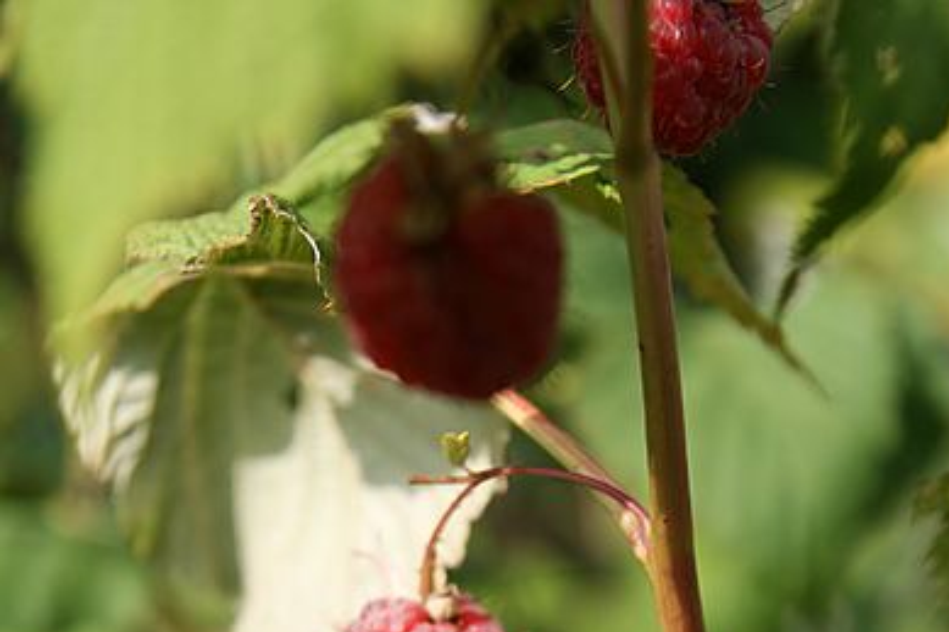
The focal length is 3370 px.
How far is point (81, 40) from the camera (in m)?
0.265
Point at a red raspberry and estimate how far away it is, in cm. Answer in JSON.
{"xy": [450, 269], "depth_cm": 25.8}
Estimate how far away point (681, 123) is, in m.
0.320
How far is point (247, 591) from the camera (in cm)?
40.2
